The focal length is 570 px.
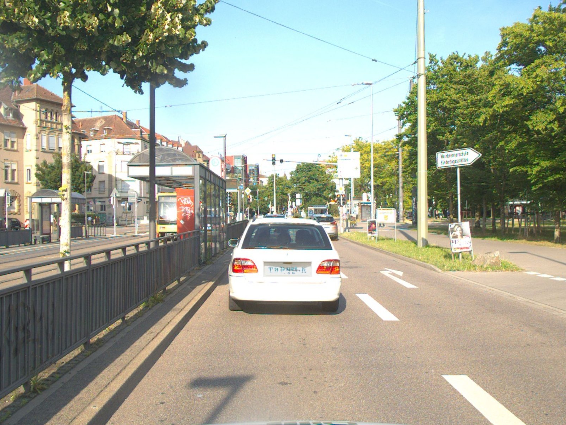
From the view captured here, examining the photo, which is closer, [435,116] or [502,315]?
[502,315]

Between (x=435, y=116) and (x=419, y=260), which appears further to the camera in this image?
(x=435, y=116)

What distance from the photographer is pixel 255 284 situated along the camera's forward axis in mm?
8104

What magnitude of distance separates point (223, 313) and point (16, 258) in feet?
58.4

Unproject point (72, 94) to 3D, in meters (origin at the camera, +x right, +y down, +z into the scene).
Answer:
(-2.46, -1.31, 6.67)

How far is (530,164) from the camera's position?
23999mm

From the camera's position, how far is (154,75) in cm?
704

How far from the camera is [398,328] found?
7897mm

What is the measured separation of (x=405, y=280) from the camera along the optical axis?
560 inches

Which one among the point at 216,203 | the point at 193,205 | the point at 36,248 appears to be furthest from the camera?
the point at 36,248

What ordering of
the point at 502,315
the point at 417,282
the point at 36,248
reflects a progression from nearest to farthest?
1. the point at 502,315
2. the point at 417,282
3. the point at 36,248

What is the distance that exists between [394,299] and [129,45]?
6871 mm

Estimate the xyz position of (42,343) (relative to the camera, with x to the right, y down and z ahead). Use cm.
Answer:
(-196, 101, 467)

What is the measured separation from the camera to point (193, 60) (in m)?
7.16

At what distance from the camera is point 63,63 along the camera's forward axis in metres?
6.24

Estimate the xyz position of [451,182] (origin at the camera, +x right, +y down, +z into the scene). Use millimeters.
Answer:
(11970, -2017, 40570)

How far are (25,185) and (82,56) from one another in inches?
2880

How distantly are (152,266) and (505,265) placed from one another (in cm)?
1071

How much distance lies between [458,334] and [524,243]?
19.7 metres

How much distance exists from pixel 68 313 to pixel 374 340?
3.71 m

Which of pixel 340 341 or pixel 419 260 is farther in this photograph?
pixel 419 260

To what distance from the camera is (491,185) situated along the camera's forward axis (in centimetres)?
3062

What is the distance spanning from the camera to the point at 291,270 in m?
8.26
